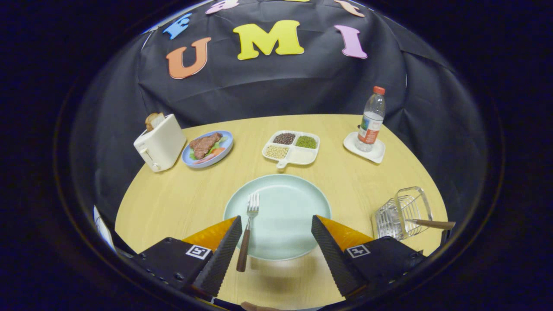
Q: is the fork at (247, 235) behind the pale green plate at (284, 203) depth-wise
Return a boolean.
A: False
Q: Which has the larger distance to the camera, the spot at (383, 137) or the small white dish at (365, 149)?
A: The spot at (383, 137).
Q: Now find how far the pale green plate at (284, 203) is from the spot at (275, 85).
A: 68.6 cm.
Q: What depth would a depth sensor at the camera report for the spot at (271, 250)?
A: 19.1 cm.
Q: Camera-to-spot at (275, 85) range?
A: 66.2 cm.
